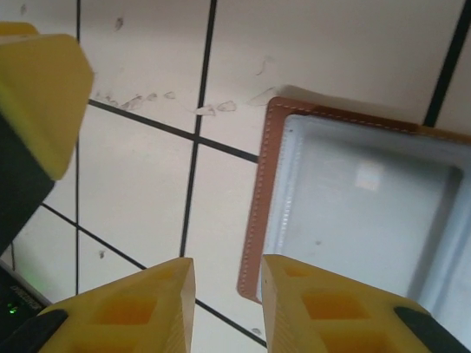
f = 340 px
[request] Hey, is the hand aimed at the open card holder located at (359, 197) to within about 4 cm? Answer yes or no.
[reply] No.
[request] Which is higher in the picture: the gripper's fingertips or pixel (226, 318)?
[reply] The gripper's fingertips.
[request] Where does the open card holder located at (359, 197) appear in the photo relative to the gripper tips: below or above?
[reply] Above.
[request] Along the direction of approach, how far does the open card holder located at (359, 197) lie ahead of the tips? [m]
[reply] 0.042
